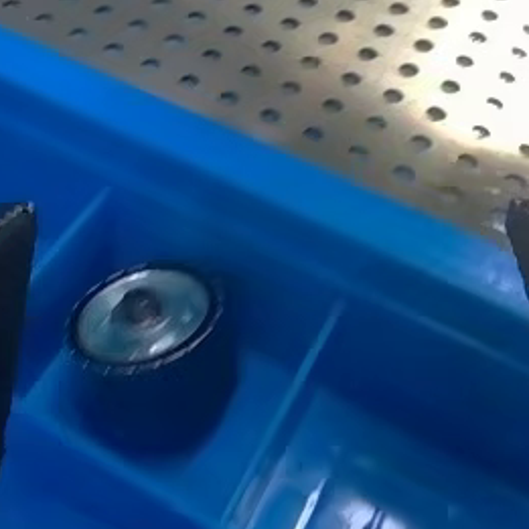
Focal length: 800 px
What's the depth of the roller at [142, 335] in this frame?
Its depth is about 164 mm.
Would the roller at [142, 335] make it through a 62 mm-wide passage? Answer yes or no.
Yes
